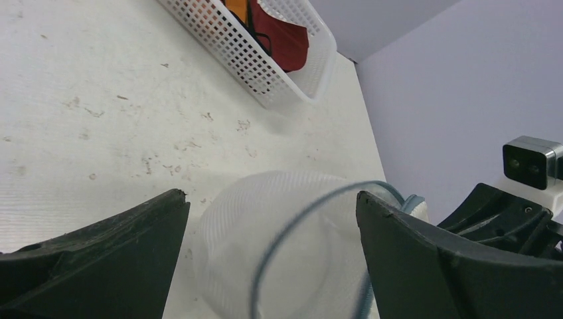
**Question:** What's the distance to the point at (176, 216) from the camera position?
**Answer:** Roughly 5.2 in.

**Question:** Which is closer to the camera if you compare the point at (240, 85) and the point at (190, 165)?
**Answer:** The point at (190, 165).

**Question:** How far is the point at (441, 302) from where the picture was taken?
**Answer:** Roughly 2.7 in.

